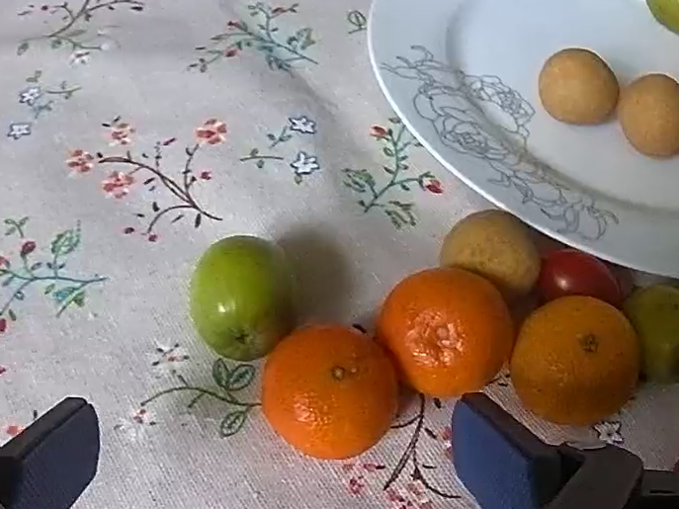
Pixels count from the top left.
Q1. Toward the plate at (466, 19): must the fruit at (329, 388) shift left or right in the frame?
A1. right

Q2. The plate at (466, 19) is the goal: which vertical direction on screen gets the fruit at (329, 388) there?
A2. up

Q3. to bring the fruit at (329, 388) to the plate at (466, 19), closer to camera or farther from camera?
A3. farther

